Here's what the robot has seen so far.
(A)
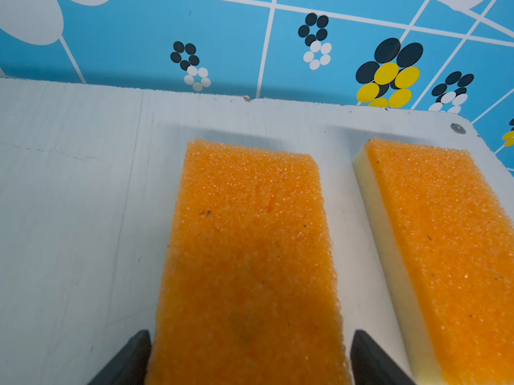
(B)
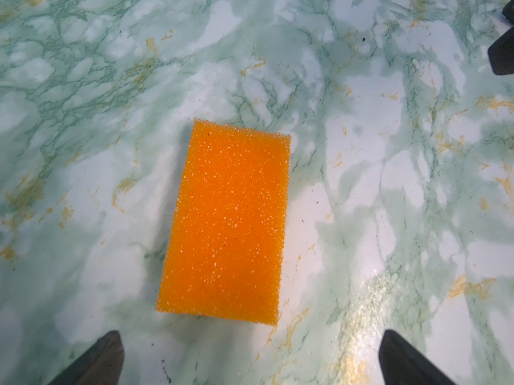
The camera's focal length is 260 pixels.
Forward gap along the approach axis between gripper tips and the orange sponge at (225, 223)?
75 mm

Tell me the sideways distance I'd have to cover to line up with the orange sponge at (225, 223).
left 13 mm

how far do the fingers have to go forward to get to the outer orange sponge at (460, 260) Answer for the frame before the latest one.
33 mm

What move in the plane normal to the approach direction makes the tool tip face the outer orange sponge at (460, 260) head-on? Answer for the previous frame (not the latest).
right 97 mm, up 7 mm

